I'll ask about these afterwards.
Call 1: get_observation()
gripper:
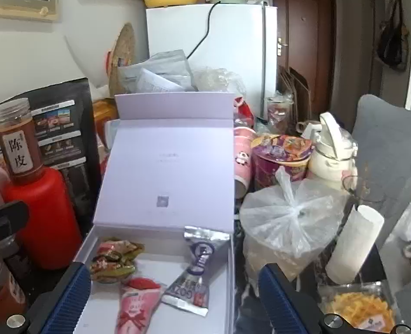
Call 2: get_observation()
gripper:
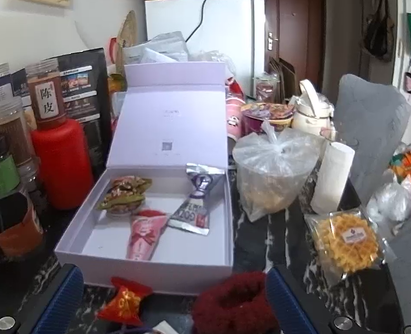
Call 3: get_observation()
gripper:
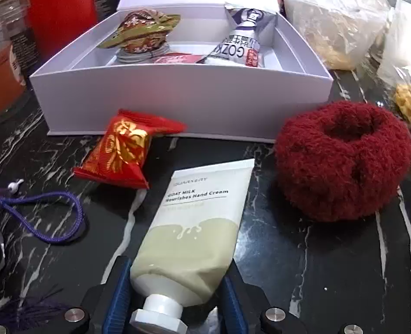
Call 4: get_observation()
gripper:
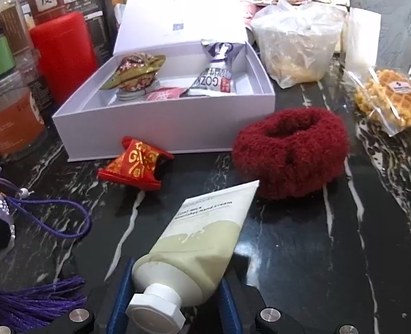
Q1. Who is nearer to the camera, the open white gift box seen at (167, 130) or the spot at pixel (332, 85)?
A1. The open white gift box seen at (167, 130).

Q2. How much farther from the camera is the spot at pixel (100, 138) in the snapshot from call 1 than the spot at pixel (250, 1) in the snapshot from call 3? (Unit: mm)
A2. 301 mm.

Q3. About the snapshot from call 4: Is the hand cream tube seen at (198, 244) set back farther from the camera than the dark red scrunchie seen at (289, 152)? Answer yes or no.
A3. No.

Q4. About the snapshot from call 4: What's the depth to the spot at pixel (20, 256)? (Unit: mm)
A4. Around 178 mm.

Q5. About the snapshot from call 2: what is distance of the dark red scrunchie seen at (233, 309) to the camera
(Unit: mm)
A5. Around 243 mm.

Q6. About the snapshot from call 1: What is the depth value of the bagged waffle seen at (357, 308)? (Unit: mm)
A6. Around 259 mm.

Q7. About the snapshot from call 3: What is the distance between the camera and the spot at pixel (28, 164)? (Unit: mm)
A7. Around 180 mm.

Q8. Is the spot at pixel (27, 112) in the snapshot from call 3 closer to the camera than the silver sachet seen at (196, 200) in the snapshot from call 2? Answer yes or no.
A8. Yes.

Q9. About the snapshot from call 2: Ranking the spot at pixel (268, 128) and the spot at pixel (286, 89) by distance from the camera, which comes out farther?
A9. The spot at pixel (286, 89).

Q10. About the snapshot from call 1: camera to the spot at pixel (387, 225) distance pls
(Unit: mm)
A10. Around 545 mm.

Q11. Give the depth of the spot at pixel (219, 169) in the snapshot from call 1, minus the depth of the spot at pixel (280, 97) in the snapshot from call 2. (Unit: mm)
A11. -530 mm.

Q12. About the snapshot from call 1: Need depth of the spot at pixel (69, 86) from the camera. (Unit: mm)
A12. Around 398 mm.

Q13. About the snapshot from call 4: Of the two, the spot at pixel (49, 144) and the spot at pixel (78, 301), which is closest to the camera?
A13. The spot at pixel (78, 301).

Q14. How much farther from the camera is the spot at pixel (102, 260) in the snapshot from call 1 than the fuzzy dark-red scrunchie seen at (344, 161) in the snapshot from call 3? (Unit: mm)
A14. 208 mm.

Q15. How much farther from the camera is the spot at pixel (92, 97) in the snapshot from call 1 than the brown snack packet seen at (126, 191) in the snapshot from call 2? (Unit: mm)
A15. 203 mm.

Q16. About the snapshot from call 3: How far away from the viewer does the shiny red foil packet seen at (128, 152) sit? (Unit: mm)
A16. Around 145 mm.

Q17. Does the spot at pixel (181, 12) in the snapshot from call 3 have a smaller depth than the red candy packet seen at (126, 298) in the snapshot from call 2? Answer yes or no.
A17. No.

